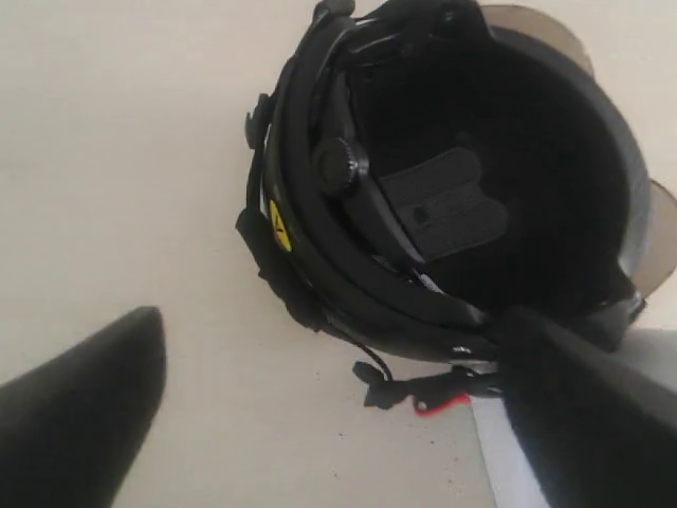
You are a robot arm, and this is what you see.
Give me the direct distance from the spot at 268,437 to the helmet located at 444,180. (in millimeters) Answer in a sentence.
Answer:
From the spot at 268,437 to the helmet located at 444,180 it is 227 mm.
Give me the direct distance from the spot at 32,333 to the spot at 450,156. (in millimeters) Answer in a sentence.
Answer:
From the spot at 32,333 to the spot at 450,156 it is 318 mm.
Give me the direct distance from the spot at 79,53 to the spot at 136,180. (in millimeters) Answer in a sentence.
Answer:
From the spot at 79,53 to the spot at 136,180 it is 120 mm.
